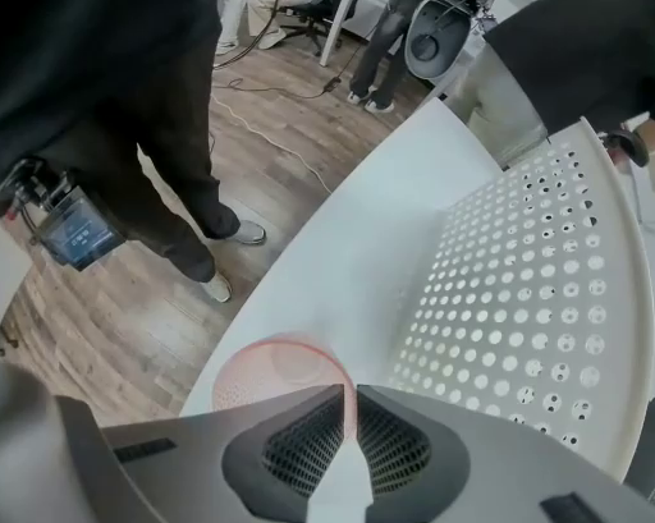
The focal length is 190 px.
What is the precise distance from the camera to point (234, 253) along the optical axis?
0.951m

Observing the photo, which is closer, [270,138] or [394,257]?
[394,257]

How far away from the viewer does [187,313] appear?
827 millimetres

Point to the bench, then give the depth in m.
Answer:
(353, 229), 0.251 m

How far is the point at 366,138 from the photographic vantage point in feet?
4.367

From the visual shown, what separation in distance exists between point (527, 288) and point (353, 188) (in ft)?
0.761

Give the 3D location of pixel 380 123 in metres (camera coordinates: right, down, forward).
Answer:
(0.401, -1.144, 1.411)

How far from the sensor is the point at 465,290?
0.533 feet

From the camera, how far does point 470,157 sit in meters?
0.351

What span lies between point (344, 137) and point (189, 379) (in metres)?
1.722

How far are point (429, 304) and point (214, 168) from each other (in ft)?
4.309

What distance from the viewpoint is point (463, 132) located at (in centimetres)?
36.9

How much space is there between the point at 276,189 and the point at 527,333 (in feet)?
3.869

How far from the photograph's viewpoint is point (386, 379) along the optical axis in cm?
19.5

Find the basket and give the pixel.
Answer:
(545, 288)

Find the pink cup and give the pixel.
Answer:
(279, 382)

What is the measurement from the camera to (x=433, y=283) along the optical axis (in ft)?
0.717

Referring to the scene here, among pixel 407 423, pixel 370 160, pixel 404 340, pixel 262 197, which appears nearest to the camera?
pixel 407 423

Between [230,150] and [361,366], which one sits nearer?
[361,366]

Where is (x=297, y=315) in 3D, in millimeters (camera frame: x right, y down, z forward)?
(-35, 60, 215)
